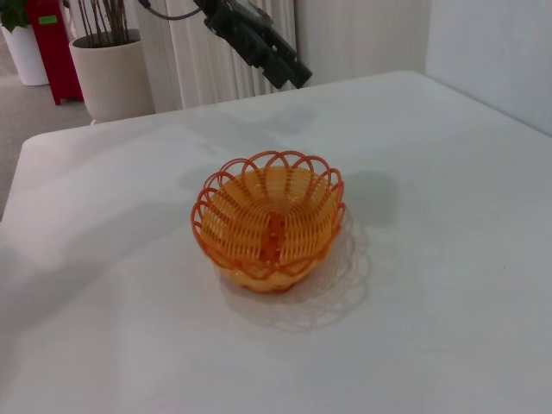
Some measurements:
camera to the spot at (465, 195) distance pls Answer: The spot at (465, 195) is at a depth of 494mm.
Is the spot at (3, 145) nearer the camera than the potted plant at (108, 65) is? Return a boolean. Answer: False
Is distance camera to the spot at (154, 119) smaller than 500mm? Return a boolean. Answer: False
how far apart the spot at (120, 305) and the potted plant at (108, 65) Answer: Measured point to point, the spot at (120, 305) and the potted plant at (108, 65) are 1722mm apart.
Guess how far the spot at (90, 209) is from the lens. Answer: Looking through the camera, the spot at (90, 209) is about 526mm away.
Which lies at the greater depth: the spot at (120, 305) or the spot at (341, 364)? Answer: Of the spot at (120, 305) and the spot at (341, 364), the one farther from the camera is the spot at (120, 305).
